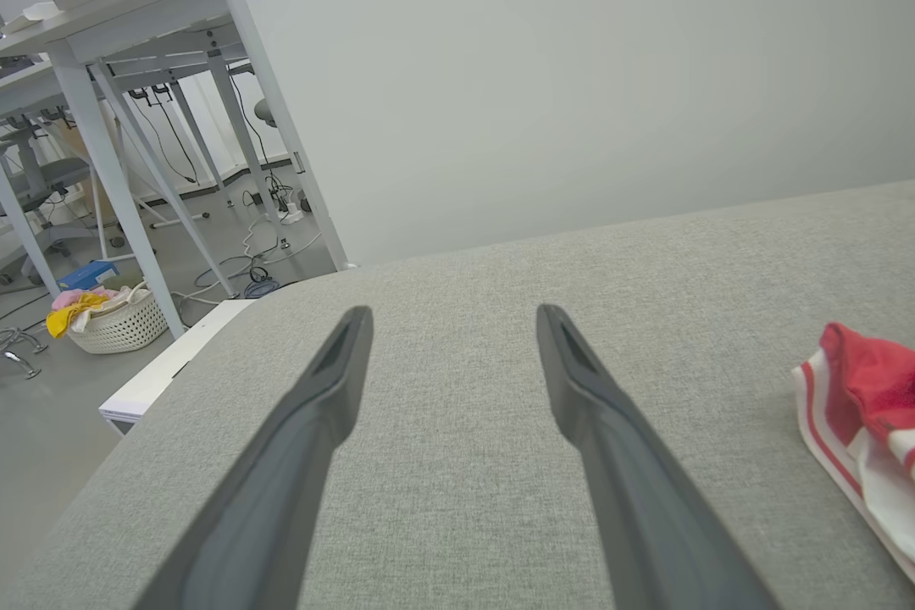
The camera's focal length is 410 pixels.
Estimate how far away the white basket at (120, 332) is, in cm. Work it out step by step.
Physical size ≈ 12.9 cm
Edges: (108, 312), (131, 350)
Apparent size = √((131 − 108)² + (350 − 312)²) = 44 px
Distance = focal length × physical size / apparent size = 410 × 12.9 / 44 = 120.2 cm
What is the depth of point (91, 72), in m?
1.050
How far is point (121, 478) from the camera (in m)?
0.295
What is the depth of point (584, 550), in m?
0.177
